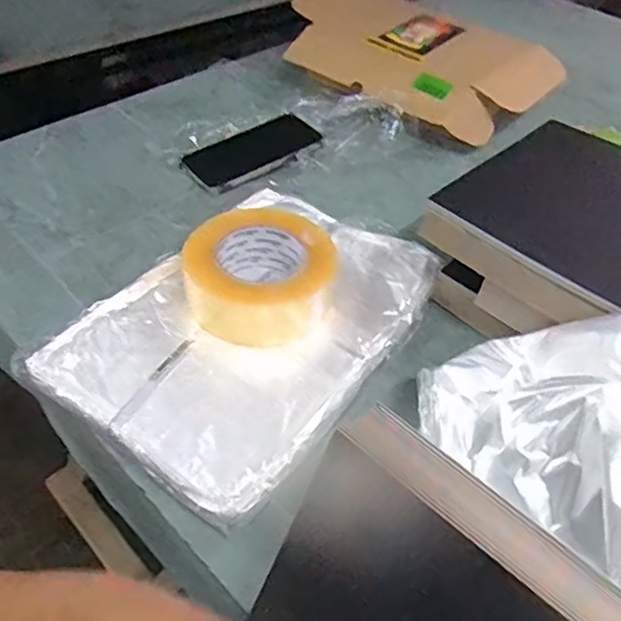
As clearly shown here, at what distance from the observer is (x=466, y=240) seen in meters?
0.561

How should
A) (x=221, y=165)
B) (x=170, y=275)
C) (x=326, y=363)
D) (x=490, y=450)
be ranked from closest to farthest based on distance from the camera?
(x=490, y=450), (x=326, y=363), (x=170, y=275), (x=221, y=165)

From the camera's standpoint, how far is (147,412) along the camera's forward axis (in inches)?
19.40

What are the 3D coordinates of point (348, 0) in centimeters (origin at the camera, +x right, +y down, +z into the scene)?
(5.6, -45.4, 91.0)

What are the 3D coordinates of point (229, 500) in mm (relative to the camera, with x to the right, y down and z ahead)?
(-56, 132, 445)

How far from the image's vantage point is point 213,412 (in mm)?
489

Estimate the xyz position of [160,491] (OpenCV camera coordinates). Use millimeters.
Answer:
(-109, 131, 462)

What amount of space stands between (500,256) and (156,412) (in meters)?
0.313

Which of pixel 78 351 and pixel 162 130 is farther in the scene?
pixel 162 130

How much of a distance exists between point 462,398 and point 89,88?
54.18 inches

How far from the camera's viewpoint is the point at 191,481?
17.85 inches

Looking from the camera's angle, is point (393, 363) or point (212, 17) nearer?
point (393, 363)

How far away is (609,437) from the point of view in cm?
40.1

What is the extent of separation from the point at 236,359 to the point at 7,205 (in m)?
0.381

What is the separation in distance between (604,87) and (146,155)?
0.764 metres

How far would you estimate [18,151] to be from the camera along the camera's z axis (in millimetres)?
786

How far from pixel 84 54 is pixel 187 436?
1.260 metres

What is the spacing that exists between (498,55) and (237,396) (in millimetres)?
643

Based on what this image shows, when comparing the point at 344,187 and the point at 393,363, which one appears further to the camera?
the point at 344,187

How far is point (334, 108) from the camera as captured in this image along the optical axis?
31.97 inches

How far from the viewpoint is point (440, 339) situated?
59.8 centimetres

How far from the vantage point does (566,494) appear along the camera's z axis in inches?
17.54

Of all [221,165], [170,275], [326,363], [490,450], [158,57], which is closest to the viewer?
[490,450]
